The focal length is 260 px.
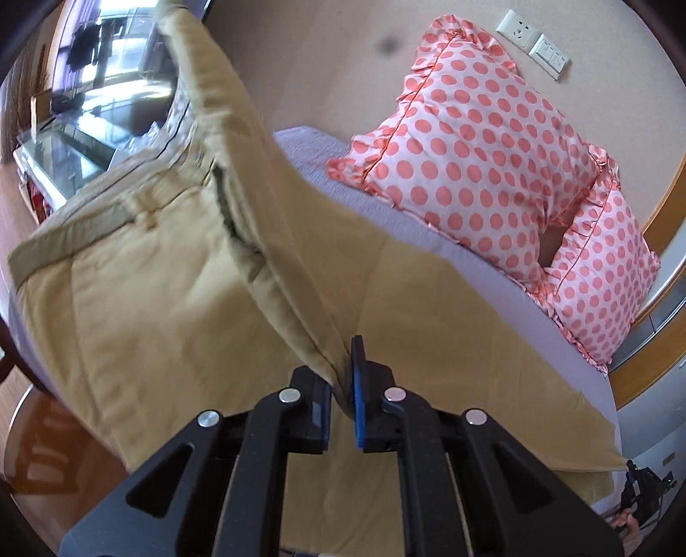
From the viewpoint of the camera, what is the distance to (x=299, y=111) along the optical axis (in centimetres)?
52.0

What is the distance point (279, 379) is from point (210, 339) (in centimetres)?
4.5

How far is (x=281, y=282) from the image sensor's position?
0.084 m

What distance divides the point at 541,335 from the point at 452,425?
0.440m

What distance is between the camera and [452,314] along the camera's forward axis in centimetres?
20.7

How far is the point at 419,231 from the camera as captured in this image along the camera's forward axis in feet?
1.204

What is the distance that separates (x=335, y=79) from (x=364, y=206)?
0.367m

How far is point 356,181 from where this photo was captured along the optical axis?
1.225 ft

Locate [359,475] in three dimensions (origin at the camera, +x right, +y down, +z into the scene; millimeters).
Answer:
(10, 114, 123)

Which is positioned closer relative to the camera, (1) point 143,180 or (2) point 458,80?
(1) point 143,180

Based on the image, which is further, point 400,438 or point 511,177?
point 511,177

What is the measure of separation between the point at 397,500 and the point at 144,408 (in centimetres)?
15.2

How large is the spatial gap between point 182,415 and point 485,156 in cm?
48.9

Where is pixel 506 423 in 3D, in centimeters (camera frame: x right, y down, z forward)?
(14.3, 12.5, 17.1)

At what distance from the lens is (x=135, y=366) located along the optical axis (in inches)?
3.87

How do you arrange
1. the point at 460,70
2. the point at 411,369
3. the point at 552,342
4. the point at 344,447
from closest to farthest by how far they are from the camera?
the point at 344,447 < the point at 411,369 < the point at 460,70 < the point at 552,342

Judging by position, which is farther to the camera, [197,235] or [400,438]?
[197,235]

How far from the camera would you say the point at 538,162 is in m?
0.352

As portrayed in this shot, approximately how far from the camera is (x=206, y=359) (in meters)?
0.121

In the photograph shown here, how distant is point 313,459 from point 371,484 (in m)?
0.041

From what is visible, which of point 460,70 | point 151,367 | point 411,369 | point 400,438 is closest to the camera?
point 400,438

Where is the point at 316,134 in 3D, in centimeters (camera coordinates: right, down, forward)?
(-5.1, -28.7, 46.2)

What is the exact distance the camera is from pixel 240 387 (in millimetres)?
125
